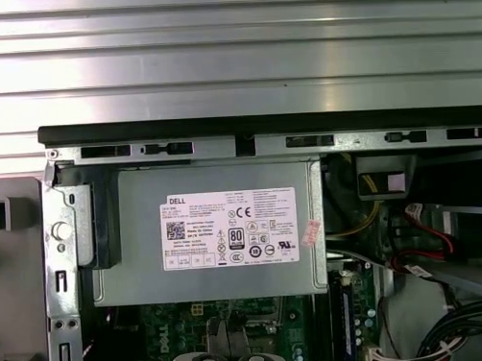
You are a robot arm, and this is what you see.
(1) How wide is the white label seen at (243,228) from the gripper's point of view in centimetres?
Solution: In reality, the white label seen at (243,228) is 4 centimeters wide.
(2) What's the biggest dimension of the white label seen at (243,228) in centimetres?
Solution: A ruler laid along the white label seen at (243,228) would read about 8 centimeters.
